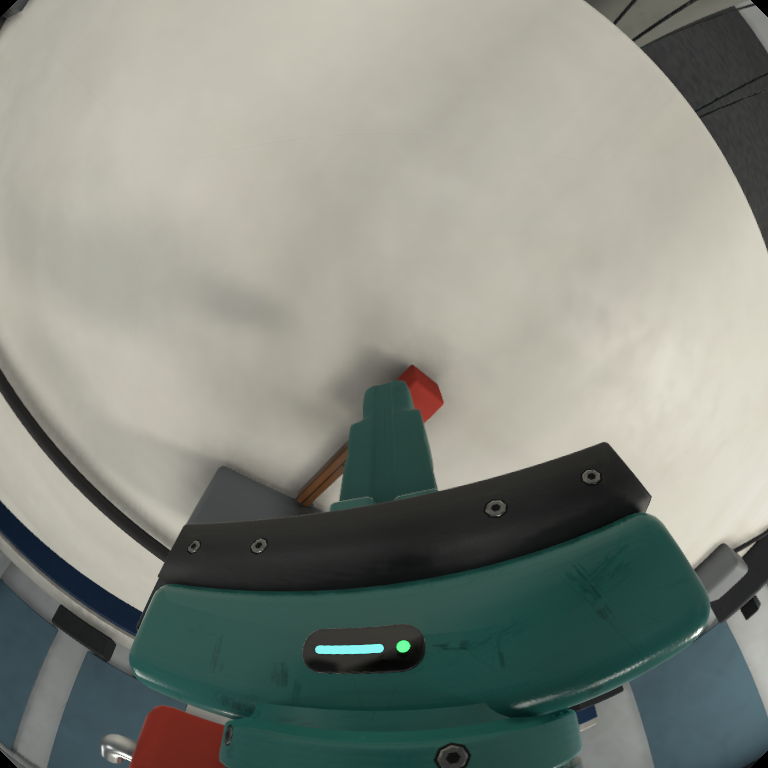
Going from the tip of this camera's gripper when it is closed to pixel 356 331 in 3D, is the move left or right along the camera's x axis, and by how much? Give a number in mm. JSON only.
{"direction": "left", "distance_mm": 21}

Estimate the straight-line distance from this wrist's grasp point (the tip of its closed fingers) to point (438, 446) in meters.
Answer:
0.115

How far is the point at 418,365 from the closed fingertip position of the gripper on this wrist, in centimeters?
7.4

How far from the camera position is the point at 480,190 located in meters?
0.168

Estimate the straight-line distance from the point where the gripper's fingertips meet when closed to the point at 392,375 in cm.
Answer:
7.3

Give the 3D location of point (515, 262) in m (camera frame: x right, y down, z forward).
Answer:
(0.086, -0.080, 0.188)

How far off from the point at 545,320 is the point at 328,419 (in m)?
0.176

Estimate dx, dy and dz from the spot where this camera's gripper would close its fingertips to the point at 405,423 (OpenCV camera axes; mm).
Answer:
(5, 6, -40)

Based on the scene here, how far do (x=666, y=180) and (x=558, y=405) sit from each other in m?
0.219

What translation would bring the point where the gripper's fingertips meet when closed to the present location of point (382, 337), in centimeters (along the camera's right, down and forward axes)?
(-0.4, -3.9, 5.9)

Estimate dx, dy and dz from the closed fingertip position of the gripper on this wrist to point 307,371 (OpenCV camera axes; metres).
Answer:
(-0.057, -0.017, 0.070)

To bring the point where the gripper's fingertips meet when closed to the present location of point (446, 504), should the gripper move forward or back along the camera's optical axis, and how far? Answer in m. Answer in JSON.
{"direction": "back", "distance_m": 0.093}

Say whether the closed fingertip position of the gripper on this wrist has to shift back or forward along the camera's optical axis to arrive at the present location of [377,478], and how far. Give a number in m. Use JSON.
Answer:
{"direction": "back", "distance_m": 0.061}

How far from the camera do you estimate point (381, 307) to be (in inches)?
7.98

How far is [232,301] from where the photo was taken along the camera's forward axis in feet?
0.653

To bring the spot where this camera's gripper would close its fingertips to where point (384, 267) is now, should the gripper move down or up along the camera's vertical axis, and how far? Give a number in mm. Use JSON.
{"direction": "up", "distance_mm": 81}

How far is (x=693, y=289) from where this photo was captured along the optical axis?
18.5 centimetres

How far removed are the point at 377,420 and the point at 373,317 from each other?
102 mm

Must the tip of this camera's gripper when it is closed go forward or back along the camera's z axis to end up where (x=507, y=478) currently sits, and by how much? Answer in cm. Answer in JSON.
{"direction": "back", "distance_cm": 9.2}

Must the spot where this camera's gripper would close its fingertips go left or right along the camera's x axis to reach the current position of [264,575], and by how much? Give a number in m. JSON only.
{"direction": "left", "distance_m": 0.027}
